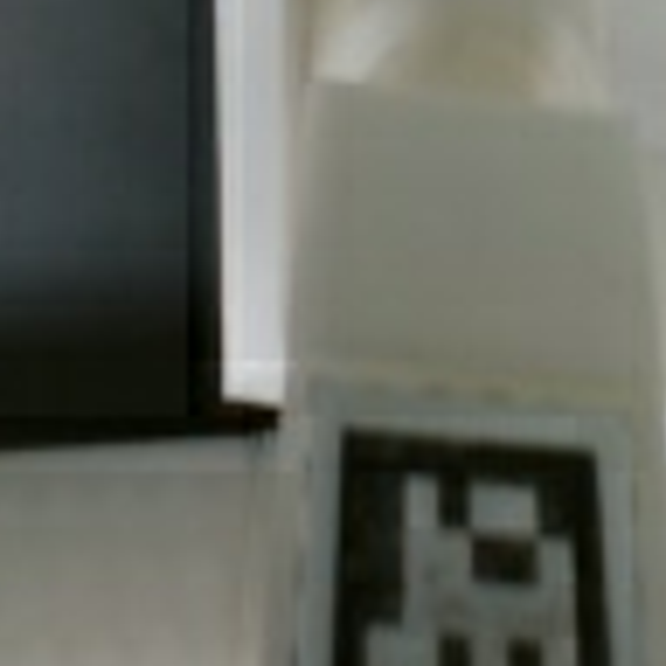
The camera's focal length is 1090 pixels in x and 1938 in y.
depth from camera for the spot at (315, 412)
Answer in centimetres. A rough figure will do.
about 9 centimetres
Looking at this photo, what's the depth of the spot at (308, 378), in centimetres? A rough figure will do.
about 9 centimetres
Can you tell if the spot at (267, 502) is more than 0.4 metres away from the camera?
no
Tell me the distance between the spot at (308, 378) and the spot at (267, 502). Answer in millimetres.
about 95 millimetres
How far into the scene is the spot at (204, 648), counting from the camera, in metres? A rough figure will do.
about 0.17 metres
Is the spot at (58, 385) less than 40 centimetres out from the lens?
yes
